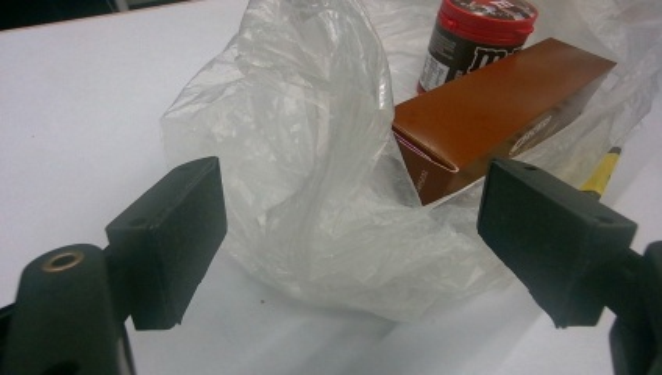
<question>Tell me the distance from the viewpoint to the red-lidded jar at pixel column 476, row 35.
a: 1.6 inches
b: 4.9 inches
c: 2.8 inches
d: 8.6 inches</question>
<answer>d</answer>
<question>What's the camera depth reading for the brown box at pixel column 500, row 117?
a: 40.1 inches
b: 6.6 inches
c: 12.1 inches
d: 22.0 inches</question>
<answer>b</answer>
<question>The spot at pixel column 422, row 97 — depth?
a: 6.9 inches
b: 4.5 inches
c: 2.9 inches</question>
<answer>a</answer>
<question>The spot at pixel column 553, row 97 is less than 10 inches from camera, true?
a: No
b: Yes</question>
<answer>b</answer>
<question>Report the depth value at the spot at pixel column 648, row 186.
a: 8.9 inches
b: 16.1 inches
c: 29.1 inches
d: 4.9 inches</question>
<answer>a</answer>
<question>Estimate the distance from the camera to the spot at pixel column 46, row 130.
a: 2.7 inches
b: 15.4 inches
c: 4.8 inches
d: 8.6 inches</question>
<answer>d</answer>
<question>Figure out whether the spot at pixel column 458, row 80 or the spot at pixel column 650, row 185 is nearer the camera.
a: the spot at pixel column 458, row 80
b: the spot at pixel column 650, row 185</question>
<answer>a</answer>
